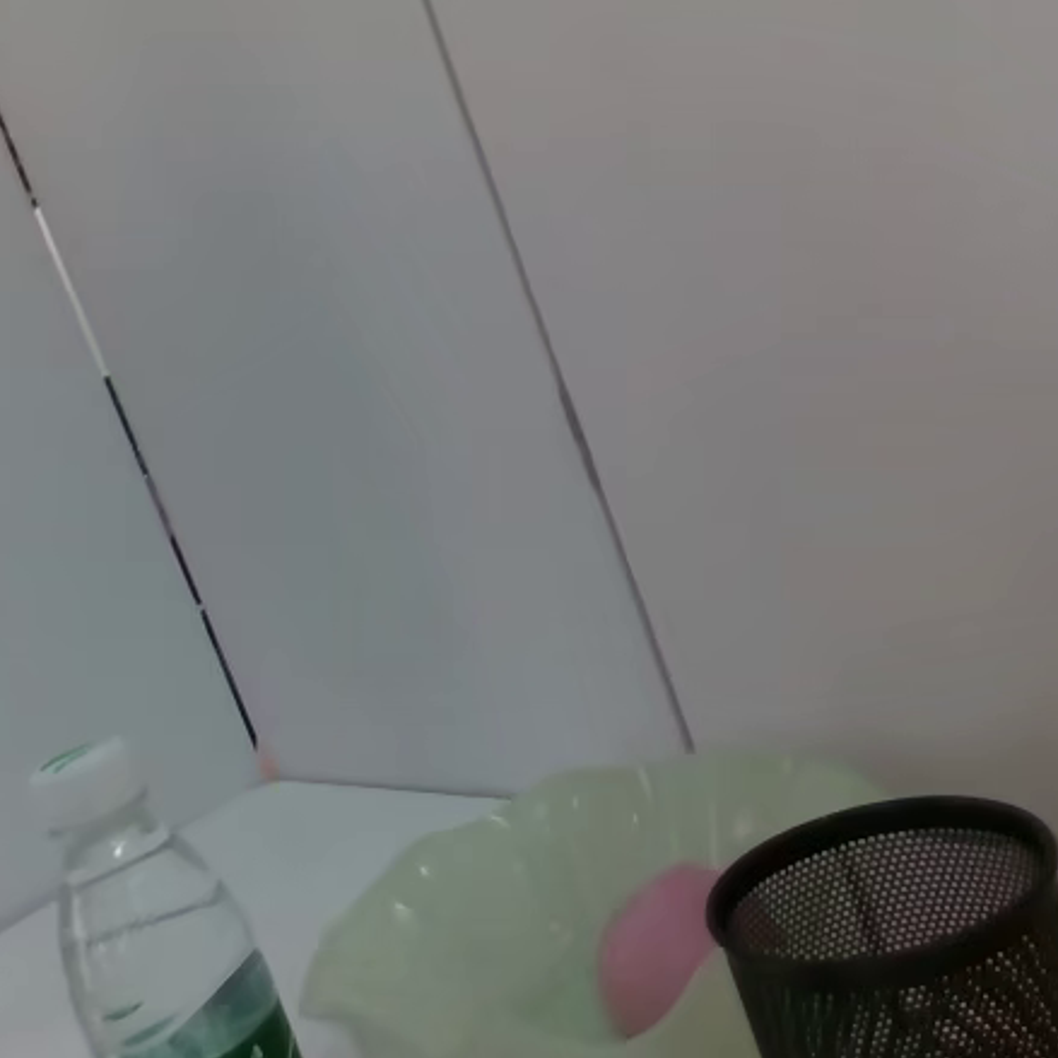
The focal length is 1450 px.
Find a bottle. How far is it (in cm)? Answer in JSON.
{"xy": [160, 970], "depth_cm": 43.9}
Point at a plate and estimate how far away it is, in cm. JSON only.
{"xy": [514, 921], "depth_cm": 59.1}
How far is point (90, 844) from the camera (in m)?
0.445
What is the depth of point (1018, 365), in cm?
47.8
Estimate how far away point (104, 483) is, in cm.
95.7
